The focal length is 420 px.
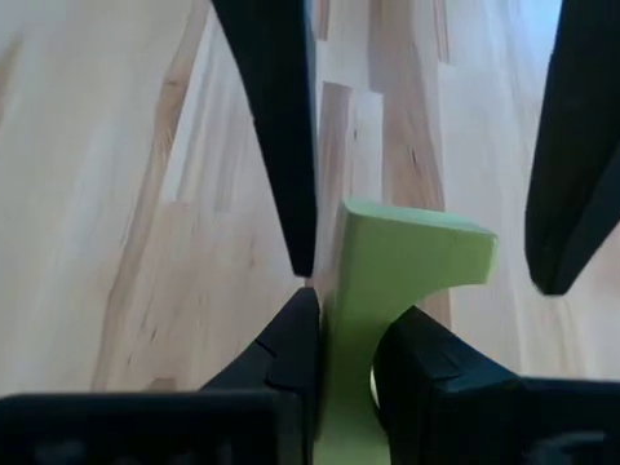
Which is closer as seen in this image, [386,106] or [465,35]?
[386,106]

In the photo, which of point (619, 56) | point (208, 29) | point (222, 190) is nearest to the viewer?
point (619, 56)

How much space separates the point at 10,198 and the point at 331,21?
246 mm

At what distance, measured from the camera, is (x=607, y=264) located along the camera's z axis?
11.27 inches

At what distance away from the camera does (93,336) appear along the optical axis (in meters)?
0.20

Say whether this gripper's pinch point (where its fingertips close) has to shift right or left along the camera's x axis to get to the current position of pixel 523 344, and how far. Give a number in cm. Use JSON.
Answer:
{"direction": "right", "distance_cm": 11.9}

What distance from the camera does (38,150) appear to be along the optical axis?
225mm

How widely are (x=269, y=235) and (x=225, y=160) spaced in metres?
0.05

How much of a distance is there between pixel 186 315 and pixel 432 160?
18.7 centimetres

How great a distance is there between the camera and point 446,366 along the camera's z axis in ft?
0.21

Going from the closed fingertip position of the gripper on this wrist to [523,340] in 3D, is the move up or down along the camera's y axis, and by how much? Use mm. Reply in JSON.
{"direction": "down", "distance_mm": 45}

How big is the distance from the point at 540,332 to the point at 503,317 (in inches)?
1.01

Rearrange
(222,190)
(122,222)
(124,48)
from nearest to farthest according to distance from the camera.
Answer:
(122,222) → (222,190) → (124,48)

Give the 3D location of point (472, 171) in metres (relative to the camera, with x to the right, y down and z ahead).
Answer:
(0.111, -0.042, 0.291)

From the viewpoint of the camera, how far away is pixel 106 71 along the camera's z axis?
0.26 metres

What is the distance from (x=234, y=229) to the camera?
23.5 centimetres

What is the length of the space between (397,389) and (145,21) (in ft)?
0.96

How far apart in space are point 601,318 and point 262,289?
21.7 cm

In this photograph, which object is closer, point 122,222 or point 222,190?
point 122,222

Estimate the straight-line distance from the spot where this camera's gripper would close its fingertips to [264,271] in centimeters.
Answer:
12.4

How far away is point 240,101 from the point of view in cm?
26.9

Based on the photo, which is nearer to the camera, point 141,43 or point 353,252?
point 353,252

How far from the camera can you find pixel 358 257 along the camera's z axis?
0.263 feet

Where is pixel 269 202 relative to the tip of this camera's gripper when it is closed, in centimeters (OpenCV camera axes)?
(-3.2, -3.7, 13.7)

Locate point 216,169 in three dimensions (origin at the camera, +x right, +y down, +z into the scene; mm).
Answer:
(-56, -37, 246)

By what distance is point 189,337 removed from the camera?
20.7 cm

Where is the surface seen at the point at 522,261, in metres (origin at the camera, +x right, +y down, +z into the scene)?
(0.137, 0.019, 0.272)
